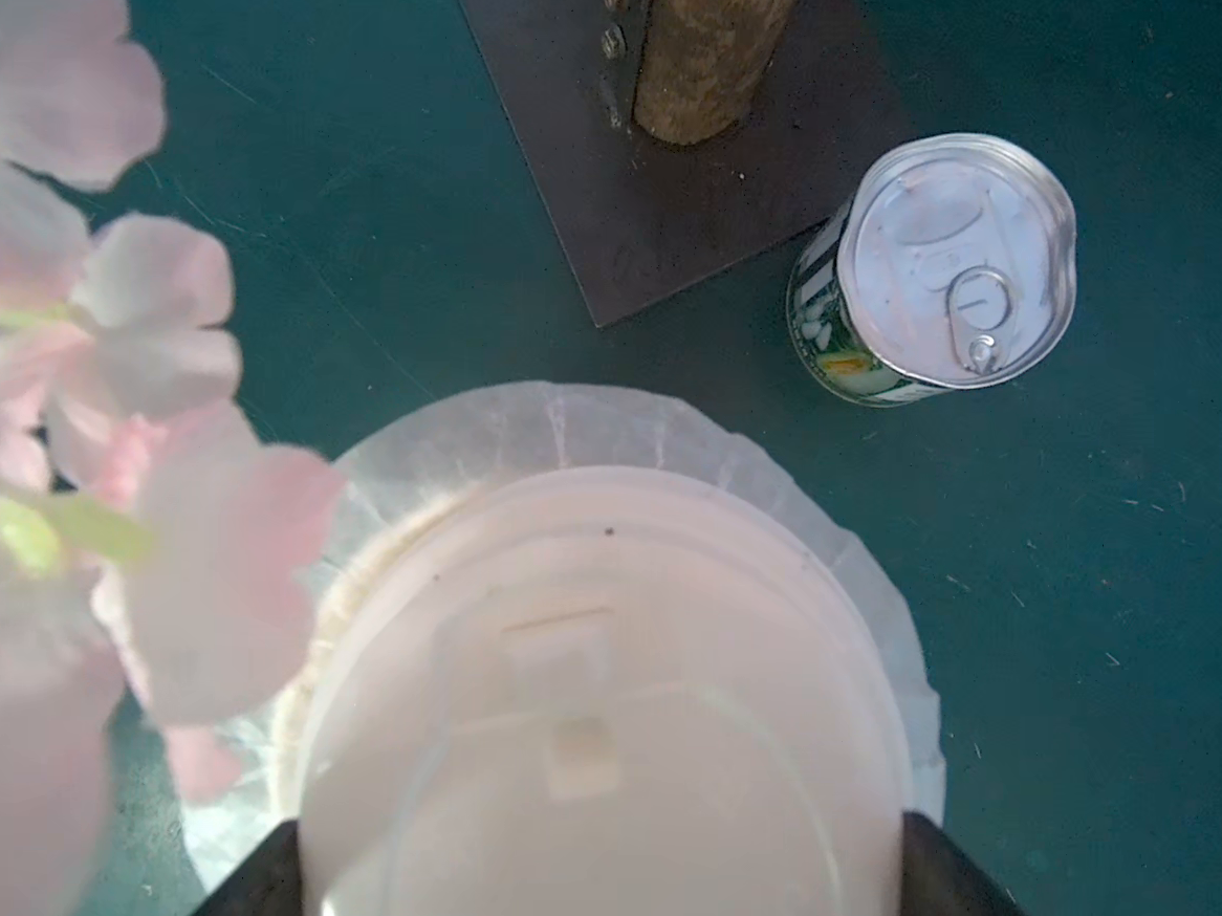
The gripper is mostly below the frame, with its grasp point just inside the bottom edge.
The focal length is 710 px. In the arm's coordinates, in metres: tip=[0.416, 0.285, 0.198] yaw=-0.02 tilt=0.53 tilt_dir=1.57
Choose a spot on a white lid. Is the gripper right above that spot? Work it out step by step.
White lid: at (608, 779)
Spot straight below the gripper: (584, 886)
Gap right in the picture ~ 0.003 m
Gap up in the picture ~ 0.017 m
Picture right, in the arm's axes = (cos(yaw), sin(yaw)) = (cos(-0.02), sin(-0.02)) = (1.000, -0.020)
Picture up, in the arm's axes = (-sin(yaw), cos(yaw)) = (0.020, 1.000)
Move = gap right * picture right + gap up * picture up = 0.003 * (1.000, -0.020) + 0.017 * (0.020, 1.000) = (0.003, 0.017) m
Goal = tip + move = (0.416, 0.285) + (0.003, 0.017) = (0.419, 0.302) m
Length of the move = sqrt(0.003**2 + 0.017**2) = 0.017 m
Lined up (within 0.02 m)? 0.017 < 0.02, so yes
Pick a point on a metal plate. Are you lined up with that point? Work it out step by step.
Metal plate: at (657, 211)
Spot straight below the gripper: (584, 886)
Gap right in the picture ~ 0.027 m
Gap up in the picture ~ 0.167 m
Picture right, in the arm's axes = (cos(yaw), sin(yaw)) = (cos(-0.02), sin(-0.02)) = (1.000, -0.020)
Picture up, in the arm's axes = (-sin(yaw), cos(yaw)) = (0.020, 1.000)
Move = gap right * picture right + gap up * picture up = 0.027 * (1.000, -0.020) + 0.167 * (0.020, 1.000) = (0.030, 0.166) m
Goal = tip + move = (0.416, 0.285) + (0.030, 0.166) = (0.446, 0.451) m
Length of the move = sqrt(0.030**2 + 0.166**2) = 0.169 m
Lined up (within 0.02 m)? 0.169 >= 0.02, so no
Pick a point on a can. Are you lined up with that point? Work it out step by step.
Can: at (930, 289)
Spot straight below the gripper: (584, 886)
Gap right in the picture ~ 0.107 m
Gap up in the picture ~ 0.118 m
Picture right, in the arm's axes = (cos(yaw), sin(yaw)) = (cos(-0.02), sin(-0.02)) = (1.000, -0.020)
Picture up, in the arm's axes = (-sin(yaw), cos(yaw)) = (0.020, 1.000)
Move = gap right * picture right + gap up * picture up = 0.107 * (1.000, -0.020) + 0.118 * (0.020, 1.000) = (0.109, 0.116) m
Goal = tip + move = (0.416, 0.285) + (0.109, 0.116) = (0.525, 0.401) m
Length of the move = sqrt(0.109**2 + 0.116**2) = 0.159 m
Lined up (within 0.02 m)? 0.159 >= 0.02, so no
